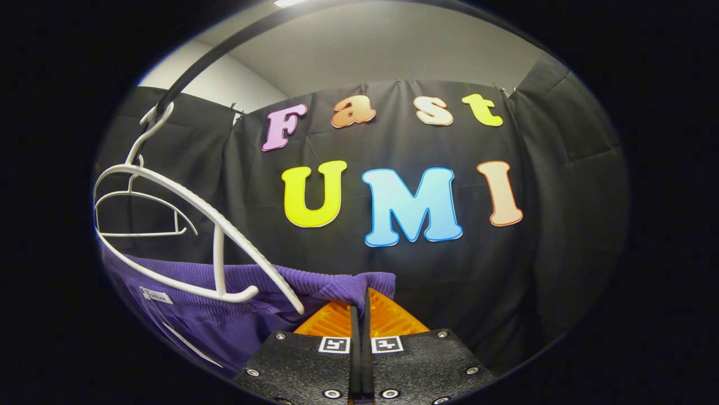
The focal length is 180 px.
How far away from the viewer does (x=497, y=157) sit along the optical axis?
55.7cm

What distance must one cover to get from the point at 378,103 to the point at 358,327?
952 millimetres

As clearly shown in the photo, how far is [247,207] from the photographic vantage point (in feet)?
2.56

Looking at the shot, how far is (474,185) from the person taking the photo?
56.6cm

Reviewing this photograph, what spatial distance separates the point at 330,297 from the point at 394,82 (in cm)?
109.6

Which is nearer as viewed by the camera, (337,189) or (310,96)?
(337,189)

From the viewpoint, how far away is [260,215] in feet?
2.45

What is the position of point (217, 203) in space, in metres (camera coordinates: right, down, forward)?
(-0.898, -0.021, 0.859)

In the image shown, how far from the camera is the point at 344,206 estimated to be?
2.190ft

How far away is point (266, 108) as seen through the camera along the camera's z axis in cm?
91.6

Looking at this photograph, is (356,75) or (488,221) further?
(356,75)

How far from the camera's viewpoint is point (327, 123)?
789 mm

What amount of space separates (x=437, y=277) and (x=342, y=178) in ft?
1.80

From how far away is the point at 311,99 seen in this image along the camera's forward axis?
2.816 ft

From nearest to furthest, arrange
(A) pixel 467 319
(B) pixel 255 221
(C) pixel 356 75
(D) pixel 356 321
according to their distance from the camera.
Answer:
(D) pixel 356 321, (A) pixel 467 319, (B) pixel 255 221, (C) pixel 356 75

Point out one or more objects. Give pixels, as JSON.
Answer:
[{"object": "purple garment", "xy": [235, 315]}, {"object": "white neck label", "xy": [152, 296]}]

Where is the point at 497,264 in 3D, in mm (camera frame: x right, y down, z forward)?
(500, 237, 486)

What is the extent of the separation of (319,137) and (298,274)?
2.642 feet
